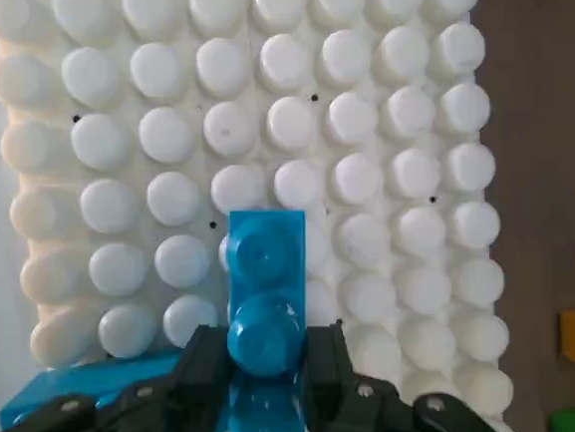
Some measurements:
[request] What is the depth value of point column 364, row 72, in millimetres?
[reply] 200 mm.
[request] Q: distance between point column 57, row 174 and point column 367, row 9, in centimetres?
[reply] 17.6 cm.
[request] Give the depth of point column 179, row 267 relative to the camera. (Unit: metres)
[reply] 0.192 m.
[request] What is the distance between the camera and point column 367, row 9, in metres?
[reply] 0.200 m.
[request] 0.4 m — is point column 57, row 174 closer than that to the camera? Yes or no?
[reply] Yes.
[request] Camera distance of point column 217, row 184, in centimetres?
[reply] 19.2 cm.
